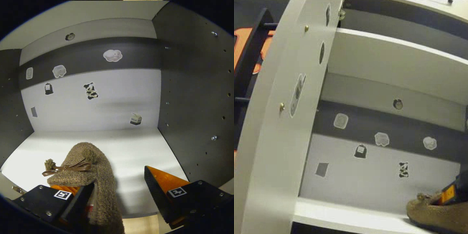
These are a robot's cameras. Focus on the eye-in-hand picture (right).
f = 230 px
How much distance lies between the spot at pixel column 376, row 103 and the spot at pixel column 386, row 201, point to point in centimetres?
32.4 centimetres
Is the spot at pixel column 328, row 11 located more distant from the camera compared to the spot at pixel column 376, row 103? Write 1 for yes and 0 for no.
0
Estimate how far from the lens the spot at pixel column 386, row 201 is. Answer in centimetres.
61.5 centimetres
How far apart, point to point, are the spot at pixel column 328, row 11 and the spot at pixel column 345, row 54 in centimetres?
26.1 centimetres
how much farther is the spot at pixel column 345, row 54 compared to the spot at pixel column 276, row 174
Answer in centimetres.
39.4 centimetres
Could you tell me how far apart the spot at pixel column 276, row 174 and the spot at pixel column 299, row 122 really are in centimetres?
8.8 centimetres
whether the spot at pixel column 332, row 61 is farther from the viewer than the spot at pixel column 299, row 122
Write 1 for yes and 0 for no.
1
